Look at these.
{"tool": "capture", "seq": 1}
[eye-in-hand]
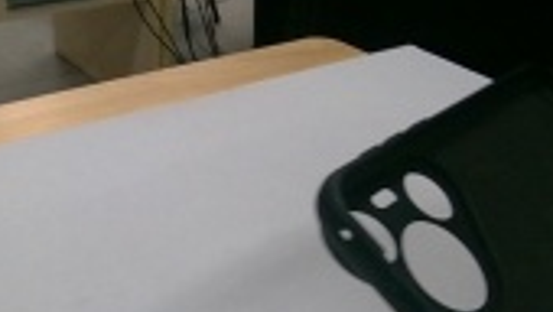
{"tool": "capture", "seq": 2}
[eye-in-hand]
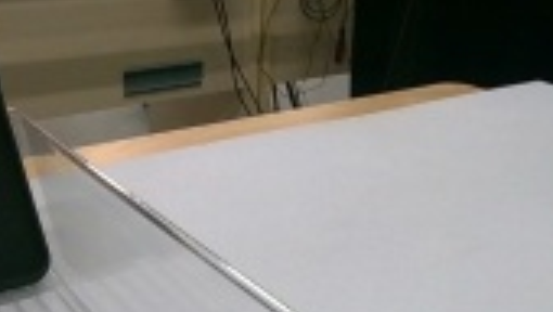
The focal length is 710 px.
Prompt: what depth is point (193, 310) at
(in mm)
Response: The depth is 224 millimetres.

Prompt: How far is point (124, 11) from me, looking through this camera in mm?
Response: It's 1564 millimetres away.

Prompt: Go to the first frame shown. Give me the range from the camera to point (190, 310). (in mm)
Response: Roughly 314 millimetres.

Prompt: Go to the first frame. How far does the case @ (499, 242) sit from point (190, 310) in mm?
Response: approx 150 millimetres

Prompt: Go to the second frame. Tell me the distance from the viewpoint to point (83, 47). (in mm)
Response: Approximately 1533 millimetres.

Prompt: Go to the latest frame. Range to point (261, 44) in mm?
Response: Roughly 1806 millimetres from the viewpoint.

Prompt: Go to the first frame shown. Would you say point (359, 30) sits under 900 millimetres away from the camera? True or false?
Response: False.

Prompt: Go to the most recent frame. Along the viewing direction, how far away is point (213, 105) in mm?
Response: Roughly 1801 millimetres from the viewpoint.

